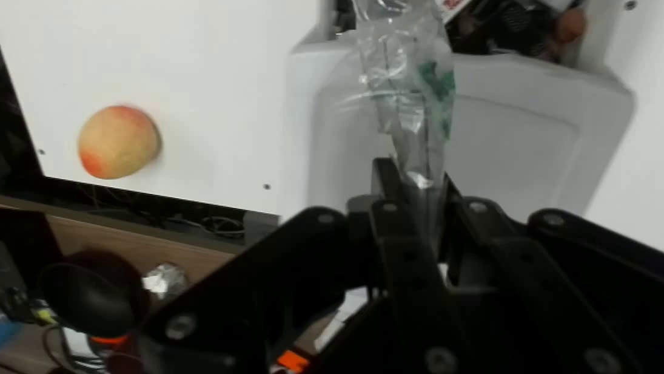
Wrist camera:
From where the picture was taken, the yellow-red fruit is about 44.2 centimetres away.
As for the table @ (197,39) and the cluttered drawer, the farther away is the table.
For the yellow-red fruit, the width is 8.2 centimetres.
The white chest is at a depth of 23.6 centimetres.
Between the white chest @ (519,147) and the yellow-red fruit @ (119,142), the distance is 37.1 centimetres.
